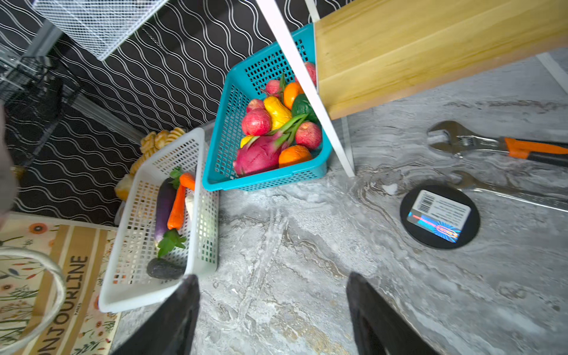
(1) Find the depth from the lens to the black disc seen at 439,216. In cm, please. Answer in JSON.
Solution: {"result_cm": 25.7}
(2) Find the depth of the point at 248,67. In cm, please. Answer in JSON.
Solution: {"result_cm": 53.0}
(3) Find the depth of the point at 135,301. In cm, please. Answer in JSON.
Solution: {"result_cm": 34.8}
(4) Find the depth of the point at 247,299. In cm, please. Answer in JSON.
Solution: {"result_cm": 36.2}
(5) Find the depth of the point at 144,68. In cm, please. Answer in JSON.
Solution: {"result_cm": 58.7}
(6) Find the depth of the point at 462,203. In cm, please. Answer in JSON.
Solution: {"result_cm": 25.1}
